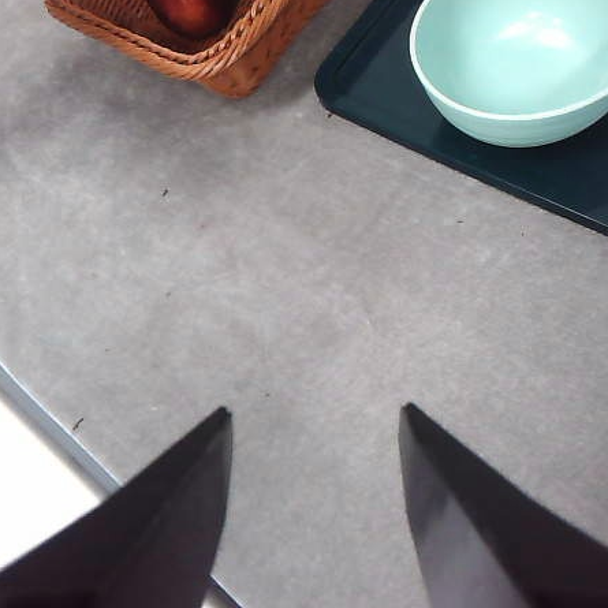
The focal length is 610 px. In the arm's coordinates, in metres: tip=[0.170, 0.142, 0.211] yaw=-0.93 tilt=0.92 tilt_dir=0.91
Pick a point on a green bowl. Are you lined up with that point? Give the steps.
Green bowl: at (530, 41)
Going straight down, the gripper lands at: (449, 535)
Error right in the picture ≈ 0.079 m
Error up in the picture ≈ 0.269 m
Picture right, in the arm's axes = (cos(yaw), sin(yaw)) = (cos(-0.93), sin(-0.93)) = (0.598, -0.802)
Picture up, in the arm's axes = (-sin(yaw), cos(yaw)) = (0.802, 0.598)
Move = error right · picture right + error up · picture up = 0.079 · (0.598, -0.802) + 0.269 · (0.802, 0.598) = (0.263, 0.098) m
Target = tip + move = (0.170, 0.142) + (0.263, 0.098) = (0.433, 0.240) m
Length of the move = √(0.263² + 0.098²) = 0.281 m
Lined up (within 0.02 m)? 0.281 ≥ 0.02, so no
